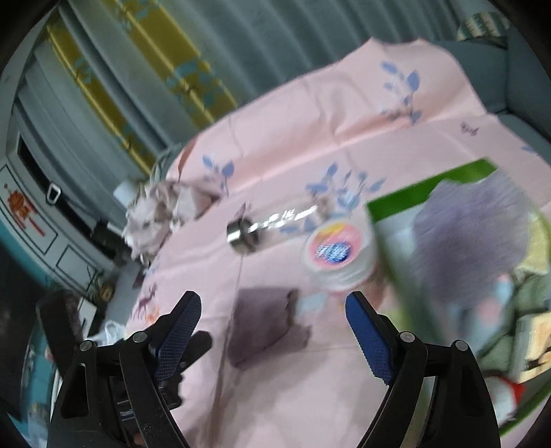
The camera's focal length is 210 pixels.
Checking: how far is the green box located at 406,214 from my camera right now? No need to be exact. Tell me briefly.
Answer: About 9 inches.
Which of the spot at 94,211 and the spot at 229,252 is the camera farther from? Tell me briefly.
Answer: The spot at 94,211 is more distant.
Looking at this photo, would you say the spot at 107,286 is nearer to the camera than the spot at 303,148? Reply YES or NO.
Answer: NO.
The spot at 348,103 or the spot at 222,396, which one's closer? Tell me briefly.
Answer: The spot at 222,396 is the nearer one.
